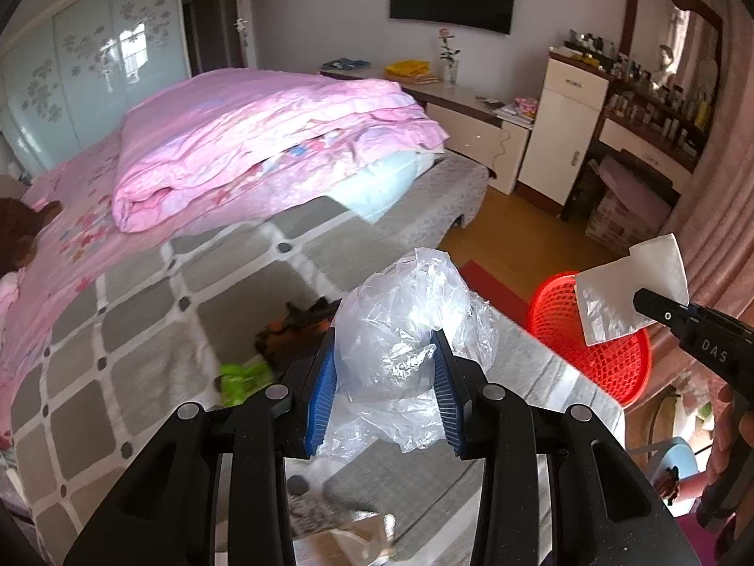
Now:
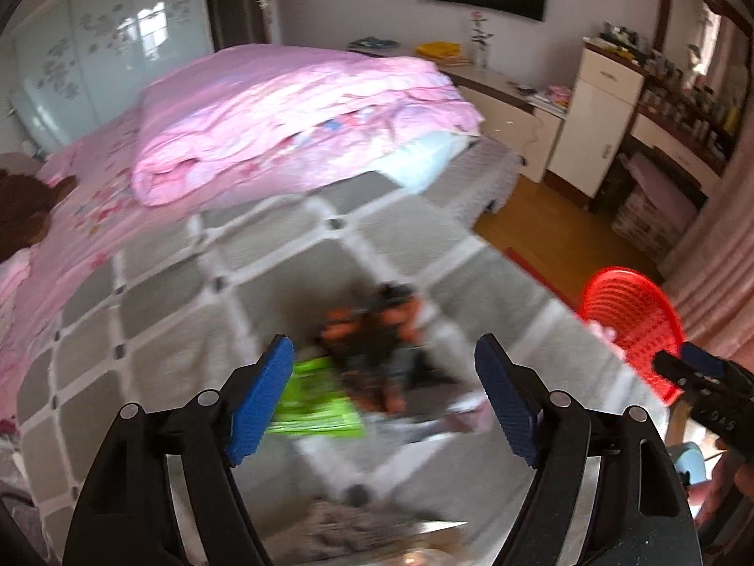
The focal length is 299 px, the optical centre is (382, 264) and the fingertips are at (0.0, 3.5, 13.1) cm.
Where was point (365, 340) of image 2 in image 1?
[301, 348]
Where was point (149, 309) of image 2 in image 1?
[127, 326]
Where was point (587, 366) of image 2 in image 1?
[526, 368]
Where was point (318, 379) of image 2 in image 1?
[258, 382]
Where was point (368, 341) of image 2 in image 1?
[304, 348]
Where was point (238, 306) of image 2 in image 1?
[200, 322]
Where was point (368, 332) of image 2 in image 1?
[304, 341]
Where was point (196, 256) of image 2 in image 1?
[167, 279]
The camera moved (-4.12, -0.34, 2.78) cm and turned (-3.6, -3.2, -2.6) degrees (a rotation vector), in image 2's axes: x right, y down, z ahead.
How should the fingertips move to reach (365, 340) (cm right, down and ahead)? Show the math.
Match in image 1: (301, 348)
Lens distortion: too large to triangulate
Depth by eye ≈ 17.5 cm
Right of the camera = (x − centre x) × depth ÷ focal length = (365 − 382) × 17.5 ÷ 299 = -1.0 cm
Down from the camera = (y − centre y) × depth ÷ focal length = (340 − 264) × 17.5 ÷ 299 = 4.4 cm
Offset = (right, down, depth) − fingertips = (-1.0, 4.4, 17.5) − (0.0, 3.5, 13.1) = (-1.0, 0.9, 4.4) cm
If I closed now, would that point be between the fingertips? no
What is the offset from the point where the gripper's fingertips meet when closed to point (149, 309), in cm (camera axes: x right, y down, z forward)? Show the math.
Match in image 1: (127, 326)
Lens distortion: too large to triangulate
Depth by eye ≈ 21.9 cm
Right of the camera ≈ -22.3 cm
Down from the camera ≈ 4.3 cm
Offset = (right, down, depth) − fingertips = (-22.3, 4.3, 21.9) − (0.0, 3.5, 13.1) = (-22.3, 0.8, 8.8) cm
If I closed now, would that point be between the fingertips? no
